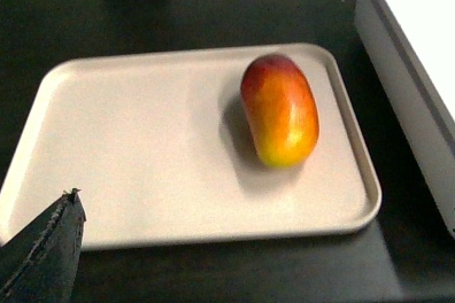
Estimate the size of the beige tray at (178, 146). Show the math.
Physical span ≈ 30.2 cm
Endpoints: (14, 157), (360, 135)
Apparent span = √((360 - 14)² + (157 - 135)²) = 347 px
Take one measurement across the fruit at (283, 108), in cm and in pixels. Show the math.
Physical span ≈ 5.7 cm
Endpoints: (247, 119), (314, 99)
Apparent span = √((314 - 247)² + (119 - 99)²) = 70 px
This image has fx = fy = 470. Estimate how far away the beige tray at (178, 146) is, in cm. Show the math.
Distance = focal length · physical span / apparent span = 470 · 30.2 / 347 = 40.9 cm
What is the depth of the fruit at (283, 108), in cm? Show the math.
Distance = focal length · physical span / apparent span = 470 · 5.7 / 70 = 38.3 cm
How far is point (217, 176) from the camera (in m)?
0.388
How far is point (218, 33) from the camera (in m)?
0.542
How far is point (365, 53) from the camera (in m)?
0.494
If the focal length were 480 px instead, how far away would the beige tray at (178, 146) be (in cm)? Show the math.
Distance = focal length · physical span / apparent span = 480 · 30.2 / 347 = 41.8 cm
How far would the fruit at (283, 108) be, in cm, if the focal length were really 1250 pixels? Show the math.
Distance = focal length · physical span / apparent span = 1250 · 5.7 / 70 = 101.8 cm
